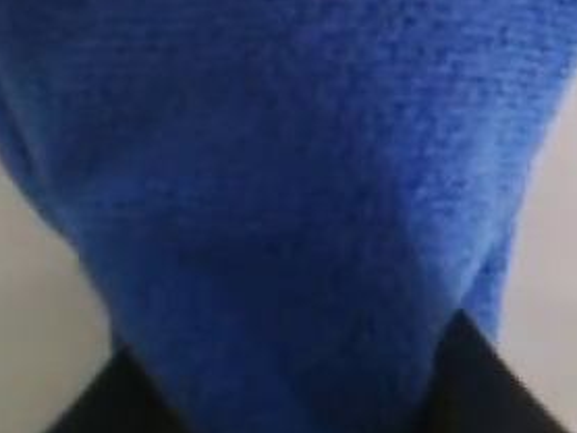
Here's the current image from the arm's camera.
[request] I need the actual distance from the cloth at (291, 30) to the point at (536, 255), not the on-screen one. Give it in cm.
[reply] approximately 7.1 centimeters
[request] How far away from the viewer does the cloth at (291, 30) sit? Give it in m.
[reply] approximately 0.079 meters
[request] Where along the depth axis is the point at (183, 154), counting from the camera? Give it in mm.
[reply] approximately 83 millimeters
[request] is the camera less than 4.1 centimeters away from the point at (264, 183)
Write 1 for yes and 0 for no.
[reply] 0
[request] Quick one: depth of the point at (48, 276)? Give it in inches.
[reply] approximately 5.5 inches
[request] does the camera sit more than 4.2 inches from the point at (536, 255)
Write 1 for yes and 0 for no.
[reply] 1
